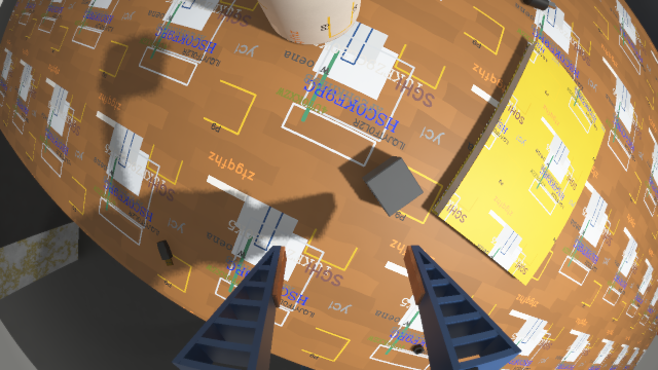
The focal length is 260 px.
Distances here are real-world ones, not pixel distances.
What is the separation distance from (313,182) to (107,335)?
184.9 cm

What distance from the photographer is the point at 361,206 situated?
200 millimetres

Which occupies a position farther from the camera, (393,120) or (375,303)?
(375,303)

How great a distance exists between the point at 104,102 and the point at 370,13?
272mm

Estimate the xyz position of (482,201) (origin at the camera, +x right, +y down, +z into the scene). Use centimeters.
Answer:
(11.9, 1.3, 18.0)

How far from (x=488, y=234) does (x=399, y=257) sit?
0.08 m

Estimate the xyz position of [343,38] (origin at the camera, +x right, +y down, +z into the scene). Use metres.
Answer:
(0.012, -0.113, 0.182)

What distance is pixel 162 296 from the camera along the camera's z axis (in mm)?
949

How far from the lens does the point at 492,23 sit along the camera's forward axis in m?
0.17

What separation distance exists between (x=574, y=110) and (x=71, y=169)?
1.771 ft

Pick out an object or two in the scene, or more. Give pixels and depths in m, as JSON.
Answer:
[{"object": "nut", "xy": [416, 349], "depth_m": 0.218}, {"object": "block", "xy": [393, 185], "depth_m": 0.168}, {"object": "book", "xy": [525, 167], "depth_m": 0.174}, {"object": "plug", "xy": [165, 252], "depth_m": 0.204}]

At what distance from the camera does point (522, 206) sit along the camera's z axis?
17.9cm

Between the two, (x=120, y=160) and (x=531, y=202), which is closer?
(x=531, y=202)

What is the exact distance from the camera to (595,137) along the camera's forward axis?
0.17 meters

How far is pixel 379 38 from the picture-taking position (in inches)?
7.14

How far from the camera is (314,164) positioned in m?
0.20

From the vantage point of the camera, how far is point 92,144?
0.656 ft

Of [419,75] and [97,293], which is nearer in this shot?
[419,75]
